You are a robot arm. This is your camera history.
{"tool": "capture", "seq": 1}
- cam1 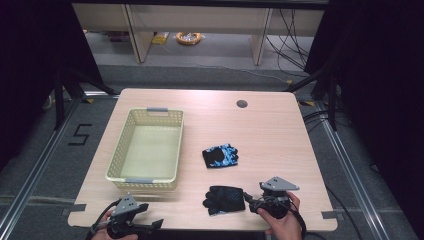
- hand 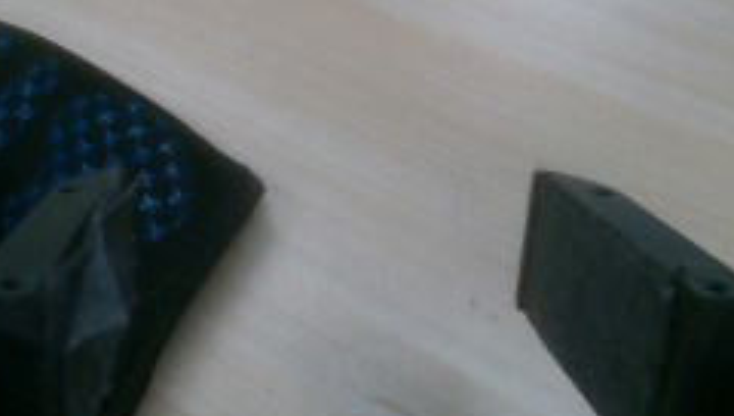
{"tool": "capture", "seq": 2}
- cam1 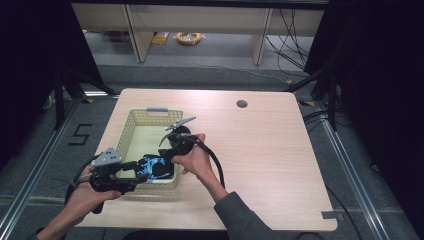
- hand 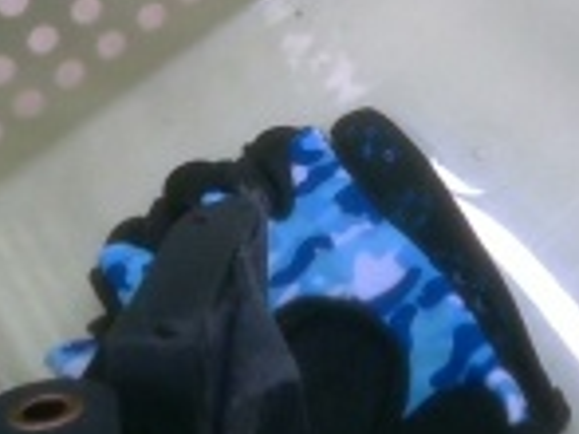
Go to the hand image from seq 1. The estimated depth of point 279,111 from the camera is 168 mm.
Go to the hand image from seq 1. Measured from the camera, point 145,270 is 133 mm away.
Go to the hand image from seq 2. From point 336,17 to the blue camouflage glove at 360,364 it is 124 mm.
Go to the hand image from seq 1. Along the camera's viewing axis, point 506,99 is 174 mm out.
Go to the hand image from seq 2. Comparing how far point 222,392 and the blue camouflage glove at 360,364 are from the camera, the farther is the blue camouflage glove at 360,364.
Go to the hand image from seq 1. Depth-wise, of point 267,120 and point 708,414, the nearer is point 708,414.
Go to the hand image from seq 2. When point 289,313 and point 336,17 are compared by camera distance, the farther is point 336,17.
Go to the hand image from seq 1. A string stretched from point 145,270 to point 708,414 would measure 99 mm.
